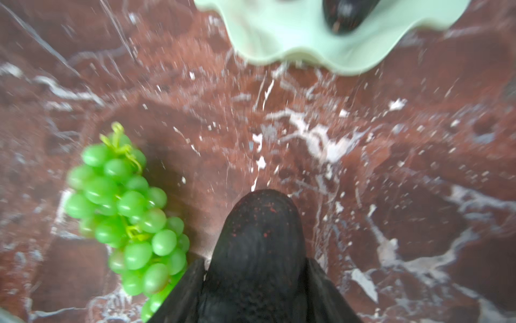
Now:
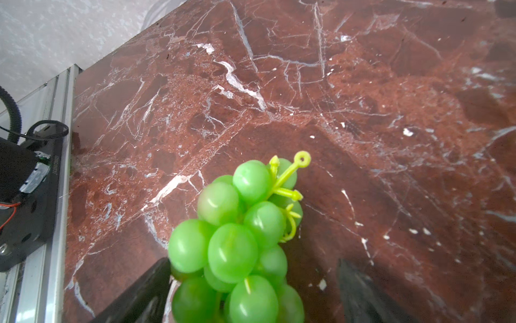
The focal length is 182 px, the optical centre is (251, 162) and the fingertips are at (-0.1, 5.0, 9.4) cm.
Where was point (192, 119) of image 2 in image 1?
[44, 144]
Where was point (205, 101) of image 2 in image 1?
[47, 122]
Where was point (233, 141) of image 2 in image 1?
[93, 140]
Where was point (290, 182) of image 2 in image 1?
[122, 143]
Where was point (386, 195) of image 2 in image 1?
[194, 116]
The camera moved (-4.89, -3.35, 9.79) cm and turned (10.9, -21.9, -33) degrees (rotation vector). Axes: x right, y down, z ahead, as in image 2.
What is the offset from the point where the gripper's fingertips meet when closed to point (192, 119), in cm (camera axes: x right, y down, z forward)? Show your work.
Same point in image 1: (44, 144)
Lens distortion: small
With the camera's turn undone = (44, 144) rotated by (-10.9, 21.9, 33) degrees = (182, 114)
Disparity in x = 182 - 192 = -10 px
Pixels from centre = 182 - 251 = -69 px
Depth = (focal length * move right - pixels from centre * move ahead) / disparity = (182 * (-4.89) - (-69) * 9.79) / (-10) = (-889.98 - (-675.51)) / (-10) = -214.47 / (-10) = 21.4 cm
Right of the camera ~ -7.0 cm
Down from the camera ~ -4.8 cm
From the fingertips = (right, down, depth) - fingertips = (-7.0, -4.8, 21.4) - (-0.1, 5.0, 9.4) = (-6.9, -9.8, 12.0) cm
Between the fingers? no
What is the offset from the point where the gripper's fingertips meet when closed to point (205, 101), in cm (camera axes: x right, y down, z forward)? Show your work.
Same point in image 1: (47, 122)
Lens distortion: small, but non-square pixels can throw off triangulation
Depth by eye ~ 21.4 cm
Right of the camera ~ -5.4 cm
Down from the camera ~ -6.7 cm
From the fingertips = (right, down, depth) - fingertips = (-5.4, -6.7, 21.4) - (-0.1, 5.0, 9.4) = (-5.3, -11.7, 12.0) cm
Between the fingers? no
